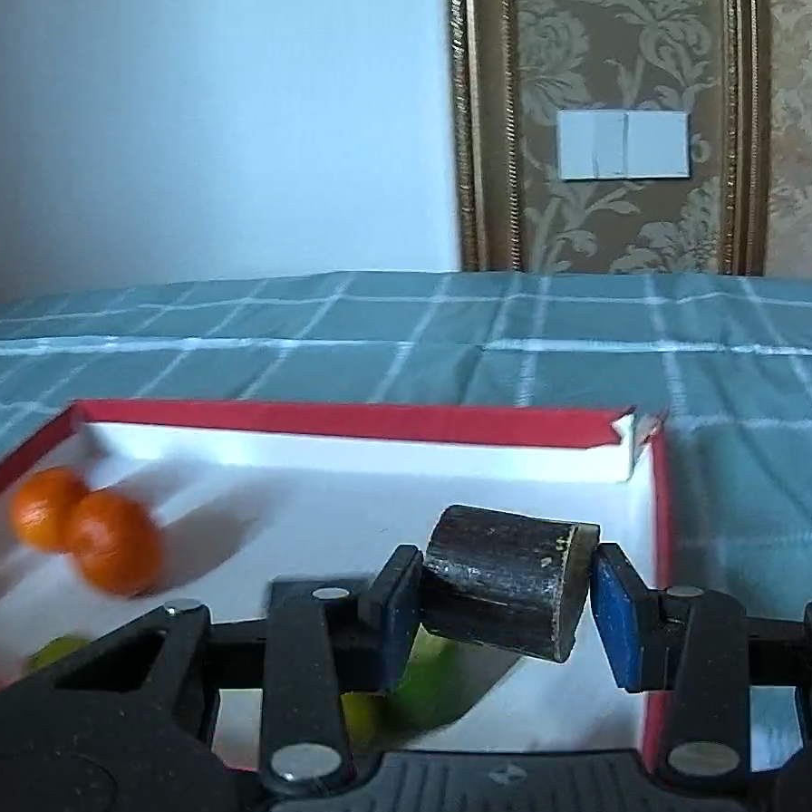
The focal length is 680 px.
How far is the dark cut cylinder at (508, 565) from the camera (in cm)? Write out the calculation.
Physical size ≈ 2.6 cm
Edge pixels: (491, 645), (519, 515)
Apparent size = √((519 − 491)² + (645 − 515)²) = 133 px
Depth = focal length × physical size ÷ apparent size = 680 × 2.6 ÷ 133 = 13.3 cm
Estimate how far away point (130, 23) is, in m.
0.707
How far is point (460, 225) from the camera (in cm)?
81.0
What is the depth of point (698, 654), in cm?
7.6
